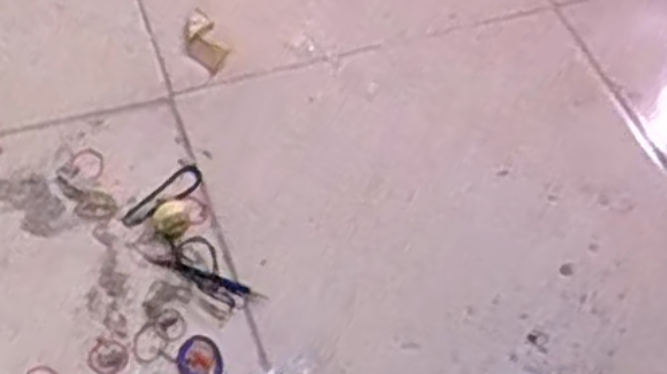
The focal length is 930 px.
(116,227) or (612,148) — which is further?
(612,148)

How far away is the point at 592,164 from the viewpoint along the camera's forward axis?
87.3 centimetres

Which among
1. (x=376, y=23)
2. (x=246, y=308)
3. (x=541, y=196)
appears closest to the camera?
(x=246, y=308)

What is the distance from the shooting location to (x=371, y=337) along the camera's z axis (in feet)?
2.483

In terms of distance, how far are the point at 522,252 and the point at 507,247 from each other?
1.3 centimetres

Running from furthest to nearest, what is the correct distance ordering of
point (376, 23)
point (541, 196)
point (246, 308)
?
point (376, 23)
point (541, 196)
point (246, 308)

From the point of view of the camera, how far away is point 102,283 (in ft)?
2.511

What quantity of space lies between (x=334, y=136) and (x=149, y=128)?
17.5cm

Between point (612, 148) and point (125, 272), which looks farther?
point (612, 148)

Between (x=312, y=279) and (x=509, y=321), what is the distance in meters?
0.164

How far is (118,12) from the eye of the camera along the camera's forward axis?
1001 millimetres

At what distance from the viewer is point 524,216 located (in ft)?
2.779

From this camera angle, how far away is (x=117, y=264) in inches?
30.55

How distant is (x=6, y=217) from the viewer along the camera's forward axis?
796 millimetres

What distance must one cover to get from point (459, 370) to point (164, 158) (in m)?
0.322

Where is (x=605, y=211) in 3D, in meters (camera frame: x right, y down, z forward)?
(0.232, 0.023, 0.860)

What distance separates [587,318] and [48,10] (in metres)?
0.612

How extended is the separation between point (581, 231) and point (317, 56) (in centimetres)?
31.5

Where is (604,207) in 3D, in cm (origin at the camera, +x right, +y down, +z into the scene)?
(23.2, 1.9, 86.2)

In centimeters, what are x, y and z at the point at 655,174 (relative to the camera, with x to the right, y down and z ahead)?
(28.0, -0.8, 88.7)

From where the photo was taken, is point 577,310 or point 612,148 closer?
point 577,310

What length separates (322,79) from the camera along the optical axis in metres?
0.901

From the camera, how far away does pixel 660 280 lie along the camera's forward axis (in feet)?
2.718
